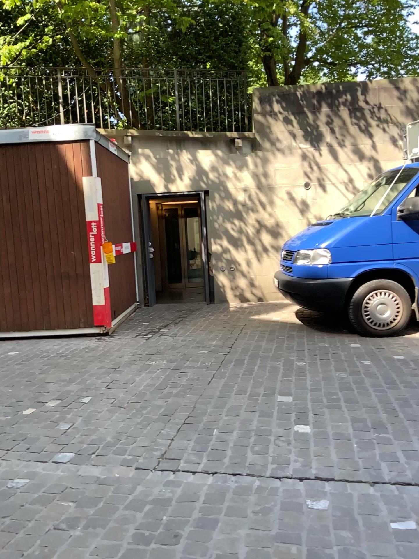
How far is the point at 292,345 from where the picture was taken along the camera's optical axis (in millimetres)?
4656

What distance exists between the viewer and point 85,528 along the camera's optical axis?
1.86m

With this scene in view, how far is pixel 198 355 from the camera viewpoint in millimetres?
4441

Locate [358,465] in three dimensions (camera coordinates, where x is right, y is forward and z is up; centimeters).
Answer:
(74, 232, -94)

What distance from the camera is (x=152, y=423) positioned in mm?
2938

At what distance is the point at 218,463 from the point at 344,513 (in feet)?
2.32

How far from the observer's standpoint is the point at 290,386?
3480 mm

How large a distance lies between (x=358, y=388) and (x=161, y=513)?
75.3 inches

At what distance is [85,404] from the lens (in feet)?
10.9

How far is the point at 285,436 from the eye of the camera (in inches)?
105

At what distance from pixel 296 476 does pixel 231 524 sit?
50 cm

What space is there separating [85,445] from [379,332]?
340 cm

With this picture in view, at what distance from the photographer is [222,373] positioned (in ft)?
12.8

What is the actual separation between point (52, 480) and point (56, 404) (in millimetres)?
1124

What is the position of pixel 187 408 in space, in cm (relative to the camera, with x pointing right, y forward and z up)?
(-15, 316, -89)

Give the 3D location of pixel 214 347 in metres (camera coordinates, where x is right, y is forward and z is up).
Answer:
(0.04, 4.72, -0.71)

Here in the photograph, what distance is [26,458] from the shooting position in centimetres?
256
